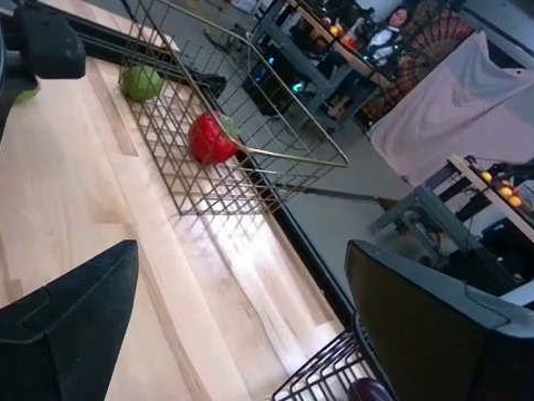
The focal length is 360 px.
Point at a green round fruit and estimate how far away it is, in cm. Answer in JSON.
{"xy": [141, 82], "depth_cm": 49.1}
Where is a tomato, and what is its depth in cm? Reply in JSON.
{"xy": [213, 148], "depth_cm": 46.3}
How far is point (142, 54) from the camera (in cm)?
59.9
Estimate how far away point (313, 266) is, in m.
0.47
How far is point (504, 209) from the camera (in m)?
2.04
